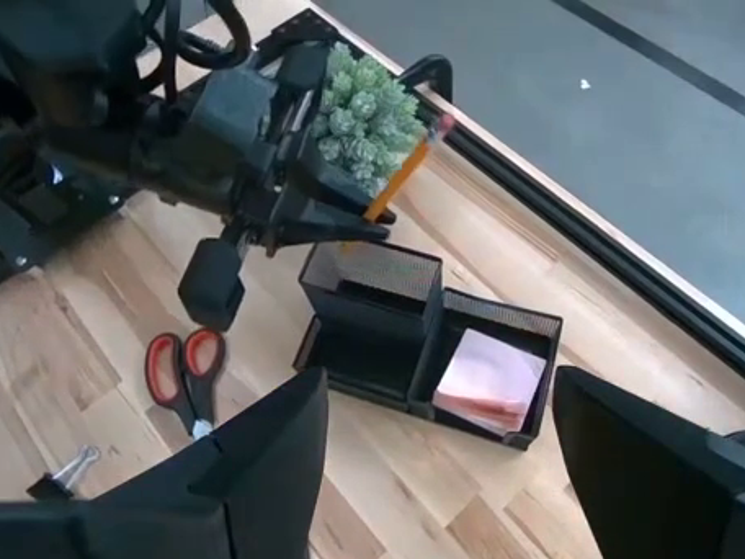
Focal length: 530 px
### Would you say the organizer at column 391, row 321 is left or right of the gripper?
Left

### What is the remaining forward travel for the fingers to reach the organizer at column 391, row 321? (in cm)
~30.1 cm

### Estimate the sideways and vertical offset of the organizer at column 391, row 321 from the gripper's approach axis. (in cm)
Left by 1.8 cm and down by 11.6 cm

